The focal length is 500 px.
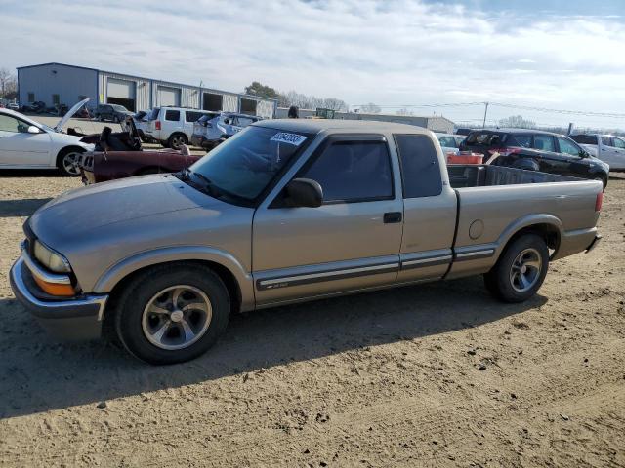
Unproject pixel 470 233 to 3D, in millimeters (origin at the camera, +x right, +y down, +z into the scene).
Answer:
(1488, -5, 4688)

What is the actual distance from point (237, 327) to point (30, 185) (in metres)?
7.63

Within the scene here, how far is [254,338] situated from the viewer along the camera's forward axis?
162 inches

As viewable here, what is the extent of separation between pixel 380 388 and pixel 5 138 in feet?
32.9

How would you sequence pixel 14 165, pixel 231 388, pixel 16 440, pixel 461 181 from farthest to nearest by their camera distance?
pixel 14 165 > pixel 461 181 > pixel 231 388 > pixel 16 440

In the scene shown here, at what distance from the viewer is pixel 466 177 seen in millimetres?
6637

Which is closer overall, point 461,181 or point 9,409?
point 9,409

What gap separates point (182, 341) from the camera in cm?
363

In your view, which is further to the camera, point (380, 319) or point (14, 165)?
point (14, 165)

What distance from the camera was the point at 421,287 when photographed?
5.59 metres

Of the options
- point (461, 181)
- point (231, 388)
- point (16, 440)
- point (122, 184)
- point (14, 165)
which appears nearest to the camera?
point (16, 440)

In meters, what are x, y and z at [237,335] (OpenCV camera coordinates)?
(-0.62, 0.85, 4.15)

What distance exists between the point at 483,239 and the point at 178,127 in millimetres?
18231

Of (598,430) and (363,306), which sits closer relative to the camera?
(598,430)

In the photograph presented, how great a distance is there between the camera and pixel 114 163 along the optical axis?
7469 millimetres

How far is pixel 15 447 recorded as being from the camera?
272cm

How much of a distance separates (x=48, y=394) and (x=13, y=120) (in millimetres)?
9107

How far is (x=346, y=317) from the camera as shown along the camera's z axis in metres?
4.65

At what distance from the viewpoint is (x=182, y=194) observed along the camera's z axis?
394 cm

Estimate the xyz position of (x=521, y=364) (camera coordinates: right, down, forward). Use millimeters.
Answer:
(1686, 1049, 4000)

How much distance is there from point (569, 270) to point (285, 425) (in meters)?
5.05

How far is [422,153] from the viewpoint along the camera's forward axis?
449cm

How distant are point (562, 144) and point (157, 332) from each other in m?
13.3
